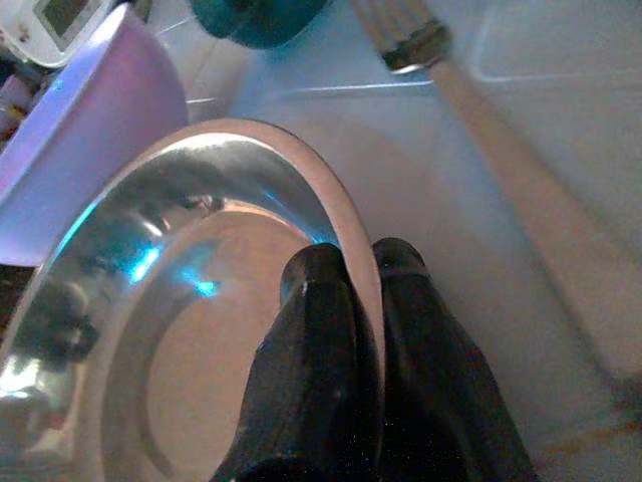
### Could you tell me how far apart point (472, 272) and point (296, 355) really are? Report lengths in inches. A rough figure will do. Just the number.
2

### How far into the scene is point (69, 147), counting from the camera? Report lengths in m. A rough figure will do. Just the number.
0.15

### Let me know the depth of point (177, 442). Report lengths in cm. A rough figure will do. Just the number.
14

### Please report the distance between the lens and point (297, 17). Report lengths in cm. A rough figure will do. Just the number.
18

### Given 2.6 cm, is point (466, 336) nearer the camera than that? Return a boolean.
False

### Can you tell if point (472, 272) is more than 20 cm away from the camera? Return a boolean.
False

